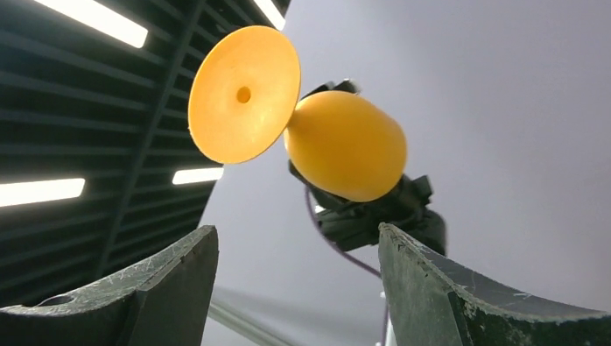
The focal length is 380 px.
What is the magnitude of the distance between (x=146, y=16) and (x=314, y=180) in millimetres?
2060

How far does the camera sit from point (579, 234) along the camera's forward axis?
74.6cm

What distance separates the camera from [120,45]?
186.5 centimetres

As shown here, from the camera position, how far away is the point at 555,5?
28.39 inches

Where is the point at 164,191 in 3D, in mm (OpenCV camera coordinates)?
(-1112, 144, 2973)

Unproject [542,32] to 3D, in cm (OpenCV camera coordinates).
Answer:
(45.9, -27.2, 73.0)

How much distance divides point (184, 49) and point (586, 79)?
2.127 meters

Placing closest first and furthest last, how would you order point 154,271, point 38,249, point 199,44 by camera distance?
point 154,271
point 38,249
point 199,44

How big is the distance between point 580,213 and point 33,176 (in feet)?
6.976

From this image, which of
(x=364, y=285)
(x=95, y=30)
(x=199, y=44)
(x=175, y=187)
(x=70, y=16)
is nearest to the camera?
(x=364, y=285)

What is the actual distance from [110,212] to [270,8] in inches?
81.86

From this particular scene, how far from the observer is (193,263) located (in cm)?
11.4

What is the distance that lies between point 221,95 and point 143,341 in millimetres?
148

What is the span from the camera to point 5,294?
1924 millimetres

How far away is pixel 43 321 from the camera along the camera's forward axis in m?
0.048

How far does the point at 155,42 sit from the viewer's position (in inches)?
82.94

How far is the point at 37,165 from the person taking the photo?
5.875 feet

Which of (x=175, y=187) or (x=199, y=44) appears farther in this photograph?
(x=175, y=187)

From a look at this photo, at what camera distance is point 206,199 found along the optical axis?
3.806 metres

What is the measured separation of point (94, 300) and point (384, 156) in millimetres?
236

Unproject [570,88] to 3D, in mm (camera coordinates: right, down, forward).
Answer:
(510, -164, 728)
